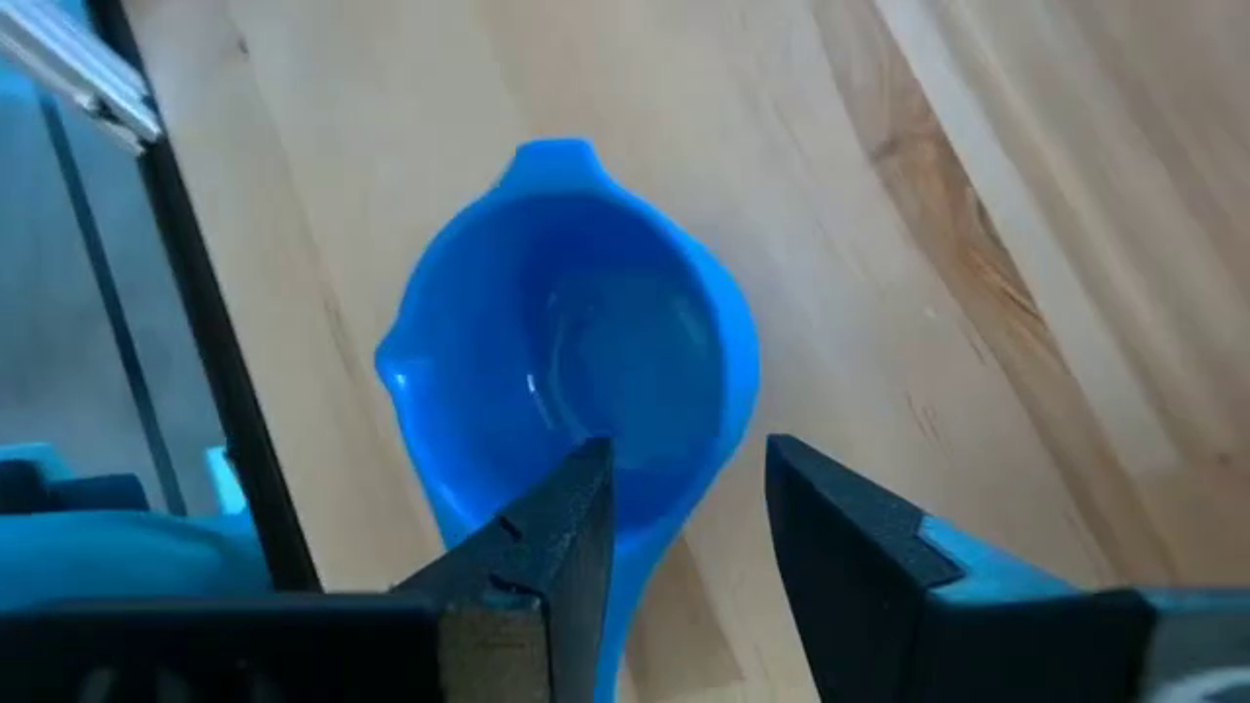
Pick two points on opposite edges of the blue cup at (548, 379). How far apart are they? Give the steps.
Actual size ~ 7.5 cm
Edge pixels: (420, 259), (688, 510)
Apparent size = sqrt((688 - 420)**2 + (510 - 259)**2) = 367 px
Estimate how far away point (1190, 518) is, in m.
0.120
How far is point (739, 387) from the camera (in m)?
0.114
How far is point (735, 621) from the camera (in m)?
0.157
